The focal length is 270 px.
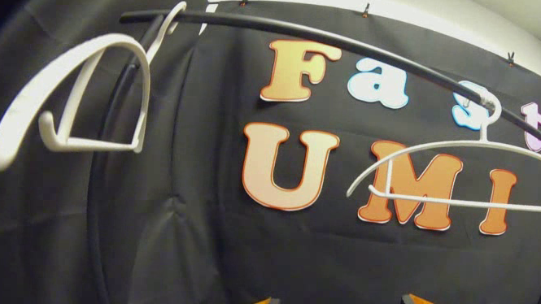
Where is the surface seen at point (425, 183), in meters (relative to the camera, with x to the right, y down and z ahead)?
(0.492, 0.107, 0.716)

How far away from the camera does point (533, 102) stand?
0.68 meters

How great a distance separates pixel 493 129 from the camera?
69.1 cm

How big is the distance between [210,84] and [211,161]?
0.33m

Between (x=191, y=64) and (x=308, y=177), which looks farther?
(x=191, y=64)

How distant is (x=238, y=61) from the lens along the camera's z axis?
3.210 feet

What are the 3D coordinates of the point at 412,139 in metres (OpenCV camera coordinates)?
(0.466, -0.058, 0.770)

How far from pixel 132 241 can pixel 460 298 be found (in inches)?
43.67

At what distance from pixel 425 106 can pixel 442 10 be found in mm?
1391

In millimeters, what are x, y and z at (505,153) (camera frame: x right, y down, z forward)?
(810, -26, 639)

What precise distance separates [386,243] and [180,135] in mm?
828

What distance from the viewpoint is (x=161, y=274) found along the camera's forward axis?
0.71 m

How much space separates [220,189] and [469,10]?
7.658 feet

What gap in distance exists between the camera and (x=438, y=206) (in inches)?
26.80

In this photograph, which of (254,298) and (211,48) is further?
(211,48)

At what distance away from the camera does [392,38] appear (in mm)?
904

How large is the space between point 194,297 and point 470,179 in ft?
3.65

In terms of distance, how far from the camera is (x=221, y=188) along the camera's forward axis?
2.959 feet

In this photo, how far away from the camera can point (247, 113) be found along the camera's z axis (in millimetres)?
929

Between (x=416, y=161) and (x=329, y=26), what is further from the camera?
(x=329, y=26)

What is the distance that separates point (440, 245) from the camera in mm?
654
